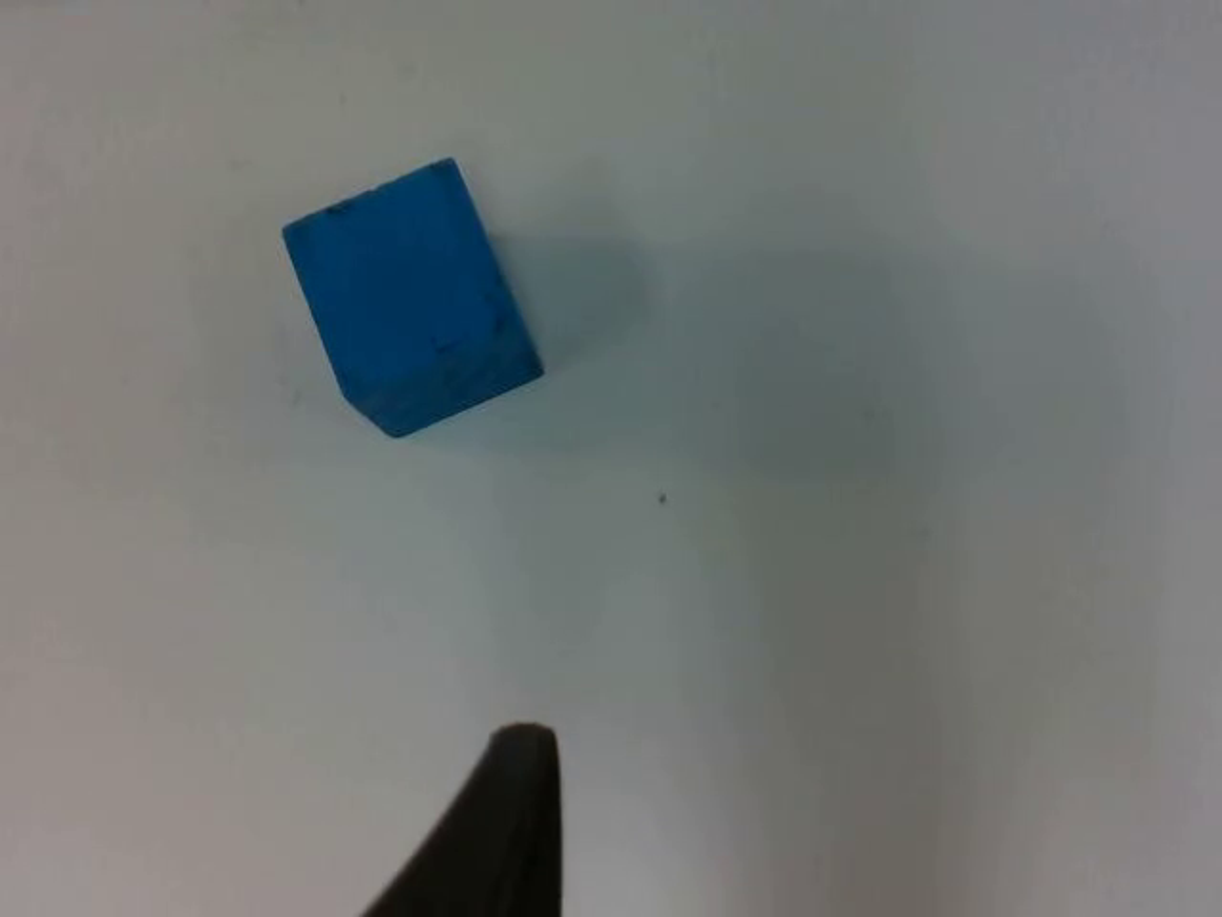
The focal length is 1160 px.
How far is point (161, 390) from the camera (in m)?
0.350
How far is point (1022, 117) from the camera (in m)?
0.345
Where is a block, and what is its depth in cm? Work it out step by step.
Pixel: (413, 297)
Edge pixels: (365, 193), (457, 413)
Size in pixels = √((457 − 365)² + (413 − 193)²) = 238 px
Actual size ≈ 6.6 cm
Distance from the camera = focal length × actual size ÷ size in pixels = 1160 × 6.6 ÷ 238 = 32.2 cm
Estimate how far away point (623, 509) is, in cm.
33.1
